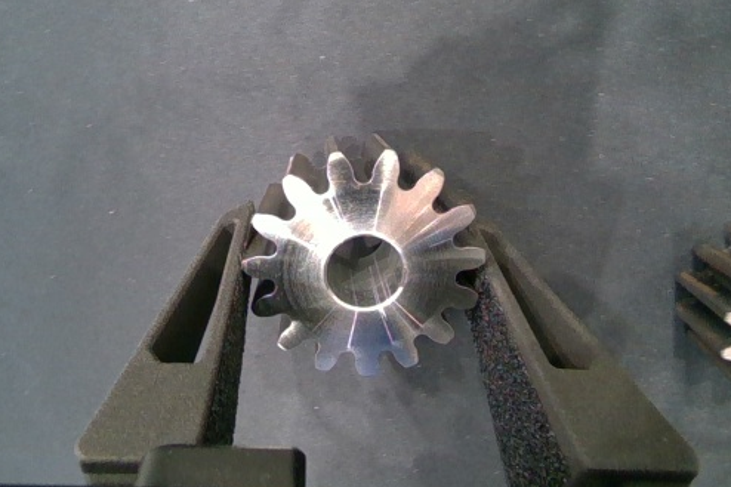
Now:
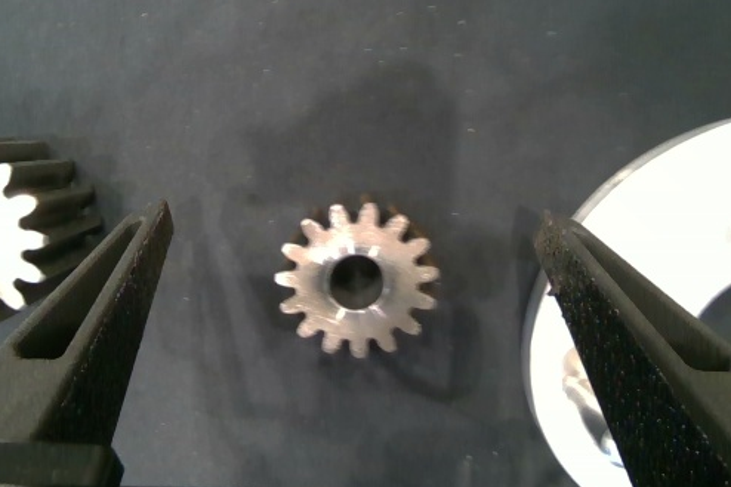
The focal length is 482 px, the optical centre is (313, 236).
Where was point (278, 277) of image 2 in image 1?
[730, 315]
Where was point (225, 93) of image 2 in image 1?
[646, 74]
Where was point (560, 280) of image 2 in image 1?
on the gripper
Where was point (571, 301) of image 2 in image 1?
on the gripper
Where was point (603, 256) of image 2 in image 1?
on the gripper
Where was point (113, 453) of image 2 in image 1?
on the gripper
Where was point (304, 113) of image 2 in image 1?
out of view
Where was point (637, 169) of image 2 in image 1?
out of view
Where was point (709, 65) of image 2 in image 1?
out of view
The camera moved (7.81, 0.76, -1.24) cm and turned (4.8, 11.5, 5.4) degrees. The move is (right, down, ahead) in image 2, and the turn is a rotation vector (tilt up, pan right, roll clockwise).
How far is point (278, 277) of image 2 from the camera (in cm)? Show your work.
In image 1: (730, 315)
Lens distortion: small
Without the rotation = (730, 315) rotated by (-4.8, -11.5, -5.4) degrees = (595, 313)
Shift in x = 595 - 278 = 317 px
Pixels from centre = 595 - 313 = 282 px
Depth = (focal length * move right - pixels from centre * move ahead) / shift = (482 * 7.81 - 282 * (-1.24)) / 317 = (3764.42 - (-349.68)) / 317 = 4114.1 / 317 = 13.0 cm
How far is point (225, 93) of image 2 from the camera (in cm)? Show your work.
In image 1: (646, 74)
Lens distortion: small
Without the rotation = (646, 74) rotated by (-4.8, -11.5, -5.4) degrees = (501, 109)
Shift in x = 501 - 225 = 276 px
Pixels from centre = 501 - 313 = 188 px
Depth = (focal length * move right - pixels from centre * move ahead) / shift = (482 * 7.81 - 188 * (-1.24)) / 276 = (3764.42 - (-233.12)) / 276 = 3997.54 / 276 = 14.5 cm
